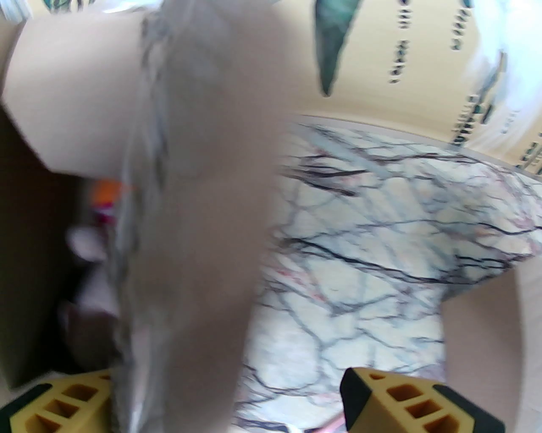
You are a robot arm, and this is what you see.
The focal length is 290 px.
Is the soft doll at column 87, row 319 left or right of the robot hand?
left
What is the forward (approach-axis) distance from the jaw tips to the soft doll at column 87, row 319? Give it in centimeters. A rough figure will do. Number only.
4
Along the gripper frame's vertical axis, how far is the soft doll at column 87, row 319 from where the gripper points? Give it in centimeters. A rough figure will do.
4 down
